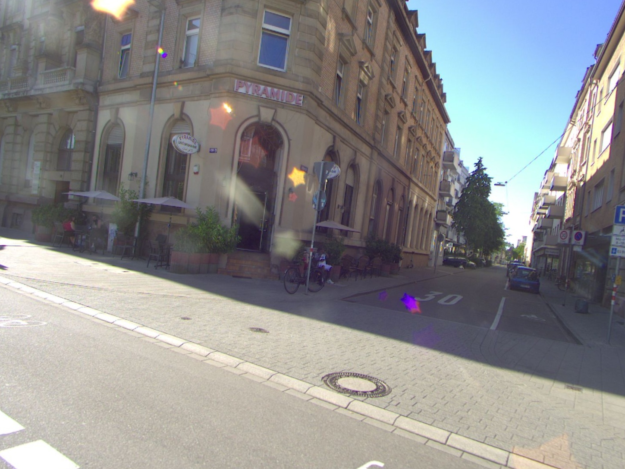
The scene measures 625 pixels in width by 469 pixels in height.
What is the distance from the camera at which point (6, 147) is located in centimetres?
2312

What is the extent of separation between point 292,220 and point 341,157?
4735 millimetres

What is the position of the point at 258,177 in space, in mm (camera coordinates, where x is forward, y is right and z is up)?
(16212, -2015, 2066)

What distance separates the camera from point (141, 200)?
51.4ft

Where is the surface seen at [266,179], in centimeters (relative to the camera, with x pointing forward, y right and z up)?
(1629, -172, 198)

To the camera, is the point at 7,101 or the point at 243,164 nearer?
the point at 243,164

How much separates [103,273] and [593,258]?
2386 centimetres

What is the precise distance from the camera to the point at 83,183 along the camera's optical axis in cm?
1885

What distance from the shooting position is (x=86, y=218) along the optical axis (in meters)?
18.7

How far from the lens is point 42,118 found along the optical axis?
21.1m

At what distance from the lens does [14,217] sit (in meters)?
22.4

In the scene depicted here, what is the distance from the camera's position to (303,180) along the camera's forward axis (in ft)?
49.6

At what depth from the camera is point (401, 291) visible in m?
17.0

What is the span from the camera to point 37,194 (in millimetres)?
20785

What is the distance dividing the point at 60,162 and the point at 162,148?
8.01 m

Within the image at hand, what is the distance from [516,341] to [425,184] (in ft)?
87.9

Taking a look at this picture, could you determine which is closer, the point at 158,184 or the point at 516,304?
the point at 158,184

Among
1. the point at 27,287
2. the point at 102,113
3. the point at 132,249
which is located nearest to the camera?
the point at 27,287

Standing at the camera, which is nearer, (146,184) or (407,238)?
(146,184)

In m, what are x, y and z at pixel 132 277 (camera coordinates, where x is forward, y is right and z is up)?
(10.94, -4.50, -1.05)

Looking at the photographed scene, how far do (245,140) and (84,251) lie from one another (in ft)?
22.6

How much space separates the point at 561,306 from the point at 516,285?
22.6 ft

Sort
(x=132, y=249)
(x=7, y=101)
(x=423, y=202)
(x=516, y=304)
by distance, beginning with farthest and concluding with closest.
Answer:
(x=423, y=202) > (x=7, y=101) > (x=516, y=304) > (x=132, y=249)
